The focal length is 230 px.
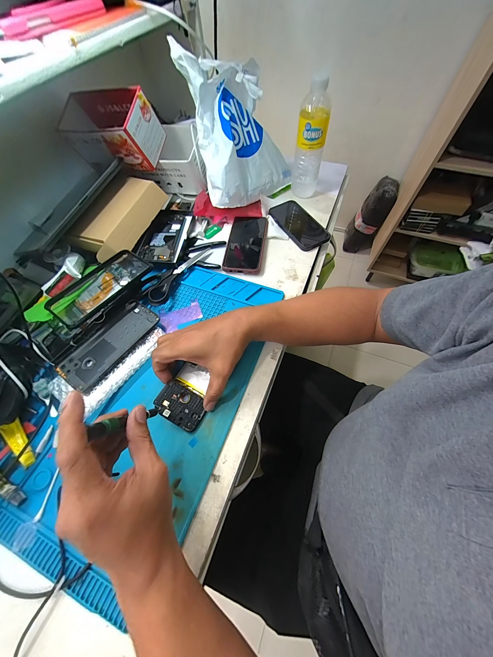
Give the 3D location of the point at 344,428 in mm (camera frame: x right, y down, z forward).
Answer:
(152, 155, 364)

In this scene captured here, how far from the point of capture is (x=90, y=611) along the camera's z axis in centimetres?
25.3

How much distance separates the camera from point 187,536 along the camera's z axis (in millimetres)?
282

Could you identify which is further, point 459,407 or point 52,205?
point 52,205

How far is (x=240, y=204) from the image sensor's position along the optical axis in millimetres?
547

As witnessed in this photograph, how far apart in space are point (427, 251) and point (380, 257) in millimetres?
198

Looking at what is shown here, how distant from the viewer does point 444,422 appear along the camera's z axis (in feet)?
0.772

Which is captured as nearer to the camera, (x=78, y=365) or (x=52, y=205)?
(x=78, y=365)

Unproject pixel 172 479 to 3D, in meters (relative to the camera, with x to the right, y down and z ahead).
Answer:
(-0.098, 0.199, 0.308)

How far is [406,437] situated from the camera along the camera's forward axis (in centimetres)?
27.5

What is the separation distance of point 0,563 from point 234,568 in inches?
14.56

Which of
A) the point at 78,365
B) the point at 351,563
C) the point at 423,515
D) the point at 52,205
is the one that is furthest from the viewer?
the point at 52,205

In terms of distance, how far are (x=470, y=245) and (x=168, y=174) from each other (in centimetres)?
116.6

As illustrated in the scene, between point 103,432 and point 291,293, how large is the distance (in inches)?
14.15

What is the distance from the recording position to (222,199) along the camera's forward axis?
1.700 feet

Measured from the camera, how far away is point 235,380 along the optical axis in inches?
14.40

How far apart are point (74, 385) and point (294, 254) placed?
45.7cm

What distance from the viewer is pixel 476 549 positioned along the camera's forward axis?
0.165 metres

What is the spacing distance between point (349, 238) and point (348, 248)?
7.9 cm

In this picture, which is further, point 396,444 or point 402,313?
point 402,313

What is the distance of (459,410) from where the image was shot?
22.4 centimetres

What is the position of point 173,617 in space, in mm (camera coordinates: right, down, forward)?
(-59, 237, 192)

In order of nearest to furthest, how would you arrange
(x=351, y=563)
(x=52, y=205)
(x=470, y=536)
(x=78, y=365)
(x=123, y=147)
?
1. (x=470, y=536)
2. (x=351, y=563)
3. (x=78, y=365)
4. (x=123, y=147)
5. (x=52, y=205)
